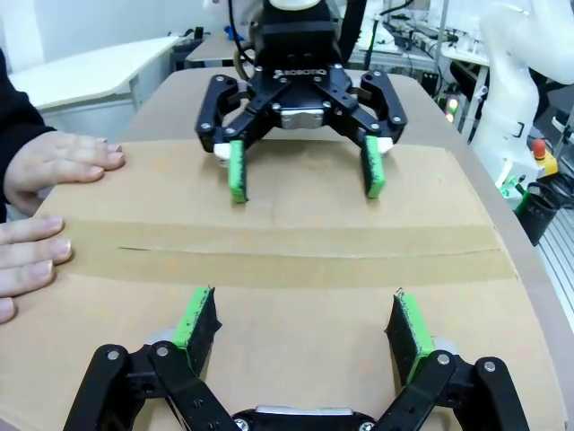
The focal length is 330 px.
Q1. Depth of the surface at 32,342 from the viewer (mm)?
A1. About 130 millimetres from the camera.

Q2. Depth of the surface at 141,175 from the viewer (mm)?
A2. 237 millimetres.

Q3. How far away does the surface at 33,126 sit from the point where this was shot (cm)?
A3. 26.3 centimetres, roughly.

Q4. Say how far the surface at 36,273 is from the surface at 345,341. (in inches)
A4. Somewhere around 7.1 inches.

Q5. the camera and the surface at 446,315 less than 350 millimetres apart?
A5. yes

